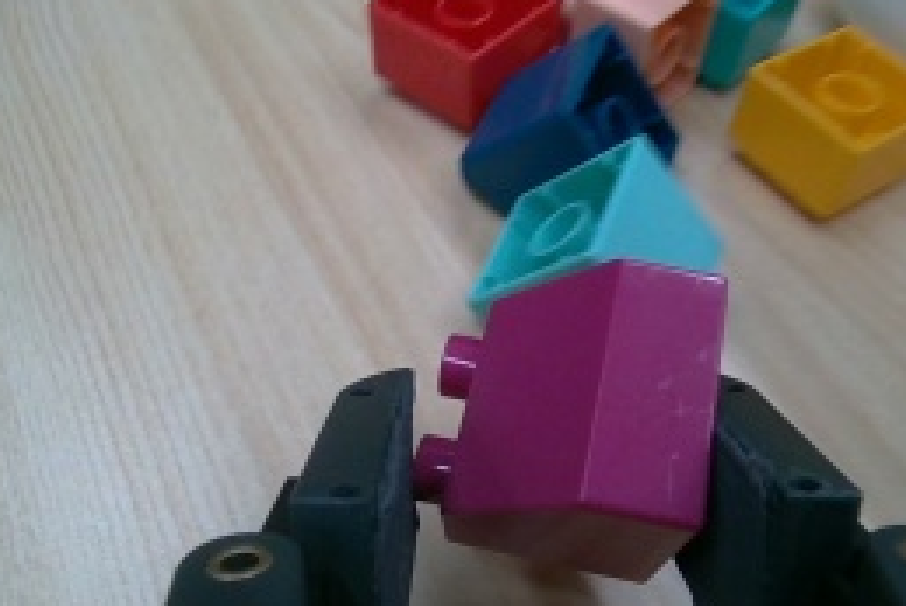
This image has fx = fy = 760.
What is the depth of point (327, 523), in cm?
7.2
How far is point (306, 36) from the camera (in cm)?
20.1
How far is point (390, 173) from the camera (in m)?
0.173
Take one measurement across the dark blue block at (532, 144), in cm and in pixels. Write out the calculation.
Actual span ≈ 4.2 cm
Edge pixels: (467, 177), (646, 88)
Span in the image = √((646 - 467)² + (177 - 88)²) = 200 px
